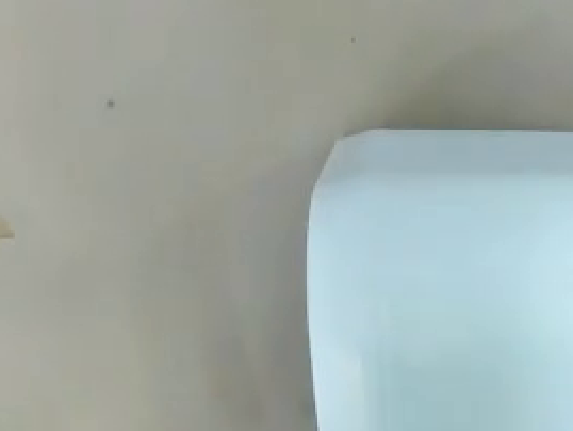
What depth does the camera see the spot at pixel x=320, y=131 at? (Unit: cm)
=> roughly 15.2 centimeters
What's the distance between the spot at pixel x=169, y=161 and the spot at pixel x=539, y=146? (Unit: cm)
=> roughly 7.8 centimeters
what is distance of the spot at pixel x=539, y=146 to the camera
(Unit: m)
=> roughly 0.114 meters
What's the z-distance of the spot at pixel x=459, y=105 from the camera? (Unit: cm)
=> roughly 14.6 centimeters
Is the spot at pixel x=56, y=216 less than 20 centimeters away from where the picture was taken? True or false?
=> true
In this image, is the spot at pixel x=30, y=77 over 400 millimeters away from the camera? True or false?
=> false
